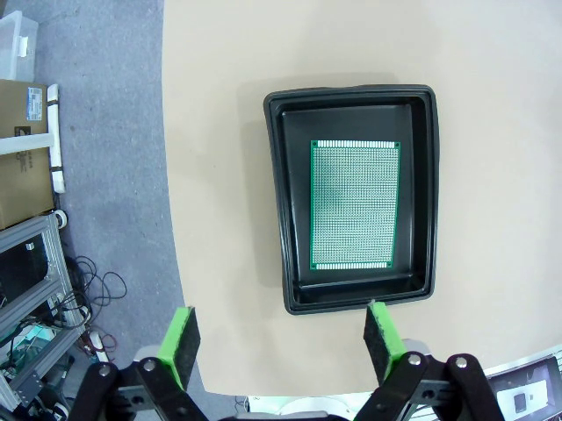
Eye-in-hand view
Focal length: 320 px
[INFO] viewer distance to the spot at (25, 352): 1153 mm
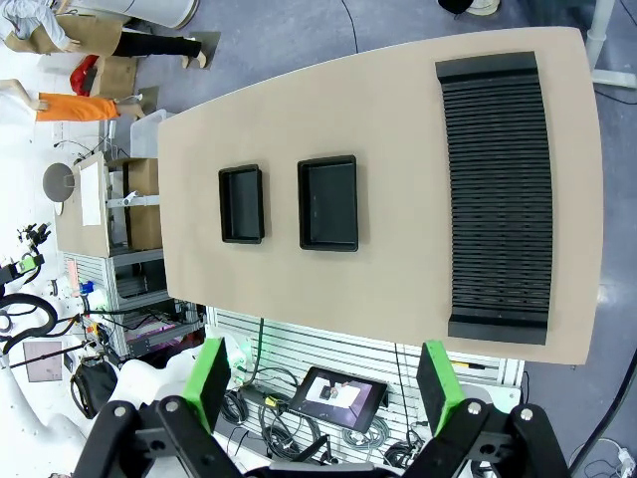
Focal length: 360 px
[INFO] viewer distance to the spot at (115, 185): 2315 mm
